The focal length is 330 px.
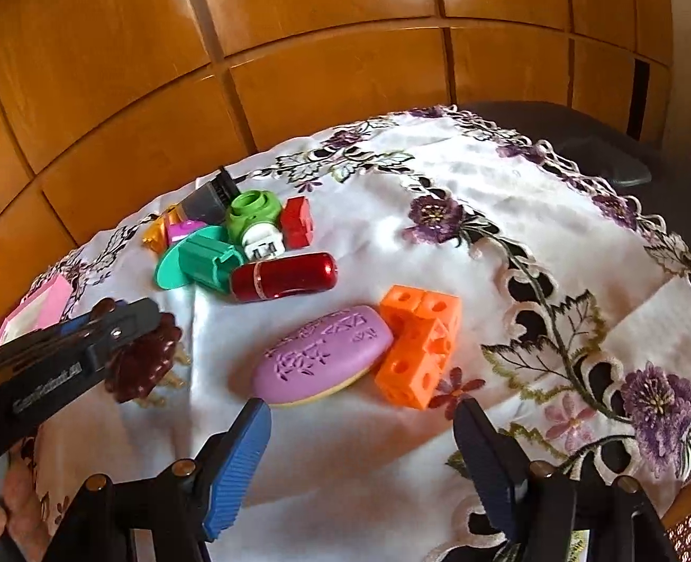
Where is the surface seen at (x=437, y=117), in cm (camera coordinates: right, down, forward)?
(13.1, -24.4, 42.5)

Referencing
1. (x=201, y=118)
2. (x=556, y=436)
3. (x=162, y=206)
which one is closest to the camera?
(x=556, y=436)

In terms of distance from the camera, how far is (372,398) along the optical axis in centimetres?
14.9

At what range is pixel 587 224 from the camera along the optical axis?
8.33 inches

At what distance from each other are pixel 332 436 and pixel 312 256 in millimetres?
111

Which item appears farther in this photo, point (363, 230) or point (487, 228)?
point (363, 230)

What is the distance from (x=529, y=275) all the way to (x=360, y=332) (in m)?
0.118

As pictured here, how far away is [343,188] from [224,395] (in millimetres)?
227

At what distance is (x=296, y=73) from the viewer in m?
0.440

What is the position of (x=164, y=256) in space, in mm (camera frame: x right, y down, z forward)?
(-143, -23, 228)

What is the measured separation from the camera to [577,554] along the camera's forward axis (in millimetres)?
70

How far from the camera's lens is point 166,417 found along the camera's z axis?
0.159 metres

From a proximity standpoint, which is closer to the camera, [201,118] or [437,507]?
[437,507]

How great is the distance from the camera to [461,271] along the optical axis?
202mm

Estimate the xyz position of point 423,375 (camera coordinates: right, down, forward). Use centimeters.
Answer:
(3.4, 4.1, 13.4)

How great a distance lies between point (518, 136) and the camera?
0.354m

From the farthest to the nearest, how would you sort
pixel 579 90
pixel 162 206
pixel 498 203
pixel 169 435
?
pixel 579 90
pixel 162 206
pixel 498 203
pixel 169 435

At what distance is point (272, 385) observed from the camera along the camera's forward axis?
0.139 metres

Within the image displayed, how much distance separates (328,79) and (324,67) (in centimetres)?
2.4

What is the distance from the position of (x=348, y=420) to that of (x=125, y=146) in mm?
533

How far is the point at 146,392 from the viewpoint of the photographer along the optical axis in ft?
0.480

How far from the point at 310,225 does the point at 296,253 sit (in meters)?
0.025

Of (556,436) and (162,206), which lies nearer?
(556,436)
